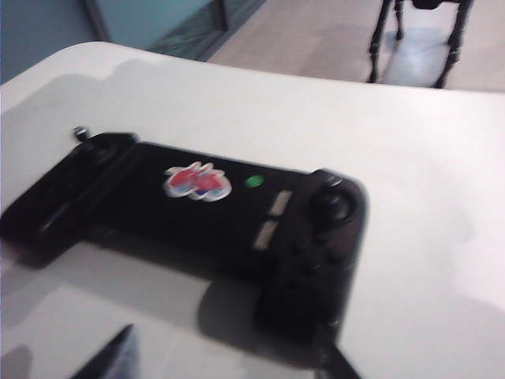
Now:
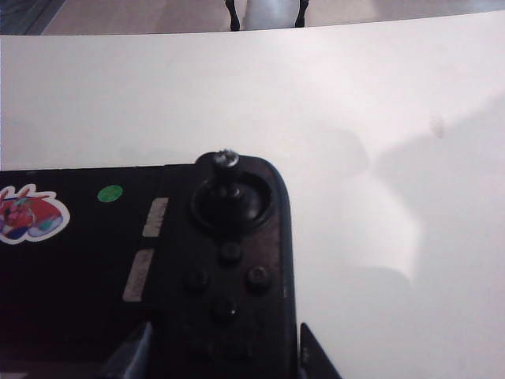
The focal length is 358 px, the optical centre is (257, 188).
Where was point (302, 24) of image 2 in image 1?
[442, 85]
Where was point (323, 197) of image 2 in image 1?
[436, 213]
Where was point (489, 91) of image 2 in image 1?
out of view
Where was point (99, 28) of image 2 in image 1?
[252, 63]
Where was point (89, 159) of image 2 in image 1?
[271, 155]
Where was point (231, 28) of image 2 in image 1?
[370, 79]
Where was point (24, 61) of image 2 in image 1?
[235, 86]
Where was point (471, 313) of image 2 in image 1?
out of view
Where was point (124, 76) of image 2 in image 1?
[300, 106]
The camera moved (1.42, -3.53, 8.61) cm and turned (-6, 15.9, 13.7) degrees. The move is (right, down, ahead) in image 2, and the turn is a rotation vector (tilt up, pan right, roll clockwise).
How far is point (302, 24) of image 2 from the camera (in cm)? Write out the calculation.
Same point in image 1: (442, 85)
Lens distortion: small
With the camera's turn undone = (442, 85) rotated by (6, -15.9, -13.7) degrees = (303, 26)
Parallax in y = 26 - 24 = 2 px, too small to triangulate
Depth ~ 162.1 cm
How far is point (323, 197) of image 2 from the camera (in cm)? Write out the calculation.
Same point in image 1: (436, 213)
Lens distortion: small
With the camera's turn undone = (436, 213) rotated by (6, -15.9, -13.7) degrees = (322, 147)
Parallax in y = 147 - 197 = -50 px
Pixels from centre = 147 - 188 = -41 px
Depth = (focal length * move down - pixels from centre * move ahead) / parallax = (358 * (-3.53) - (-41) * 8.61) / (-50) = (-1263.74 - (-353.01)) / (-50) = -910.73 / (-50) = 18.2 cm
